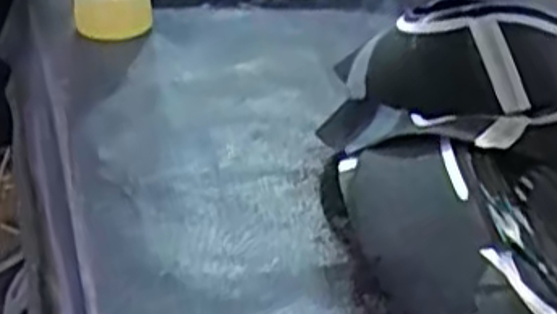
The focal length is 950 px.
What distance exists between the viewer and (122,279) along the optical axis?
508 mm

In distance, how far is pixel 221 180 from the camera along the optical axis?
1.920 feet

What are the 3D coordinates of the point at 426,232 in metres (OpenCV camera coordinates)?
(0.067, 0.034, 0.426)

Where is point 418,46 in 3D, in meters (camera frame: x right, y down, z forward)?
(0.077, -0.061, 0.518)

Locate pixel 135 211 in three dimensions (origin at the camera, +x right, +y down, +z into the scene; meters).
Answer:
(-0.084, 0.032, 0.564)

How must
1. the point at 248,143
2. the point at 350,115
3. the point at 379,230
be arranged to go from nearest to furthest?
1. the point at 379,230
2. the point at 350,115
3. the point at 248,143

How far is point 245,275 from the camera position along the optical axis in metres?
0.503

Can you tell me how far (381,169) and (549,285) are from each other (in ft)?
0.406

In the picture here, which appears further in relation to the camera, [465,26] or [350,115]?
[350,115]

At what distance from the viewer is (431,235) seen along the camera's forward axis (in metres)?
0.422

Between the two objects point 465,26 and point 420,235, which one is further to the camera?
point 465,26

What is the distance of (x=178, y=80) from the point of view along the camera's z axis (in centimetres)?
71.1

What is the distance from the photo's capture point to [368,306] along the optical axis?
1.594ft

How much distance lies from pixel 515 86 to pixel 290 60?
0.273 meters

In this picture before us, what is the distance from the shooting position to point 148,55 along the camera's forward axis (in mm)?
811

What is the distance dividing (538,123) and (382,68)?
94 millimetres

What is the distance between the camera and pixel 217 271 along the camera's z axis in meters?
0.501

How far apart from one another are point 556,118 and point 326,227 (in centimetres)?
14.3

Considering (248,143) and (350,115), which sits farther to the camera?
(248,143)

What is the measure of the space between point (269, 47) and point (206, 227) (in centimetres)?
28.0

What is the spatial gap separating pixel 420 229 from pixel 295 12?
45.3 cm

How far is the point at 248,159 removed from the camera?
2.047 ft

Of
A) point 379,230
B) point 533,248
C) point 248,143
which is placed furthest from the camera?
point 248,143
